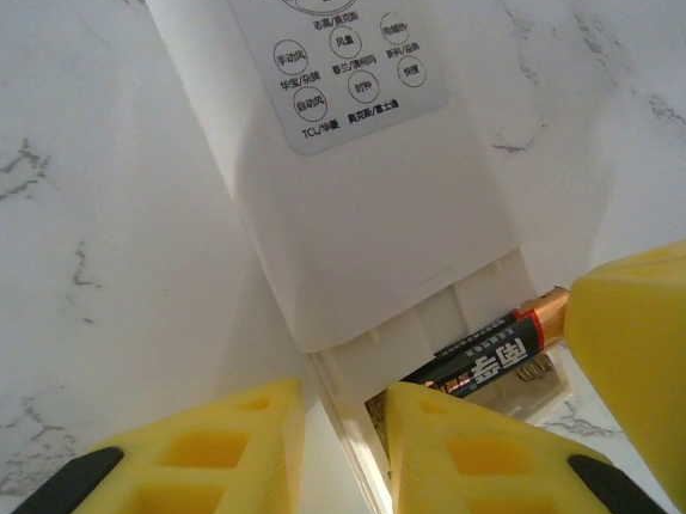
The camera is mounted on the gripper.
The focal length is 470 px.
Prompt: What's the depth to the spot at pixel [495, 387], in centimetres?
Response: 10.0 centimetres

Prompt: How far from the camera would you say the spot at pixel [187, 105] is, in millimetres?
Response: 91 millimetres

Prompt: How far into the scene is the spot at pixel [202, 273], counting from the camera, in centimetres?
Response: 9.0 centimetres

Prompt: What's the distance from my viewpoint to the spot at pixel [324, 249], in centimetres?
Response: 8.1 centimetres

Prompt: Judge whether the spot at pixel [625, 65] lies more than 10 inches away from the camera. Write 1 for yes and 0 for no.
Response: 0

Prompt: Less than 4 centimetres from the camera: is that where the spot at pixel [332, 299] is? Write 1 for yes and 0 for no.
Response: 0

